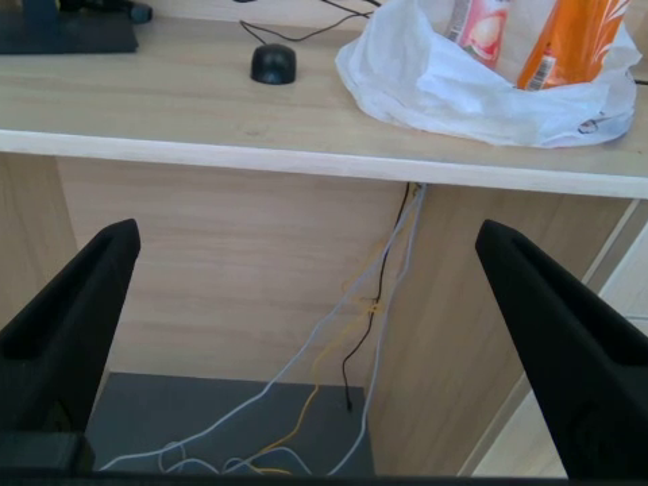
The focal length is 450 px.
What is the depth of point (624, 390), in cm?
7.7
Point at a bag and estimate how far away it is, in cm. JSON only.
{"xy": [421, 87], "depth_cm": 32.8}
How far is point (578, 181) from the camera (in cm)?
36.3
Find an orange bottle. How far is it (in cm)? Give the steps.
Pixel: (578, 35)
Opposite edges: (544, 30), (604, 57)
Size in pixels = sqrt((604 - 544)**2 + (57 - 30)**2) = 66 px
True size ~ 6.1 cm
Distance = focal length * true size / size in pixels = 450 * 6.1 / 66 = 41.6 cm
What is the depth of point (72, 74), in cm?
47.0
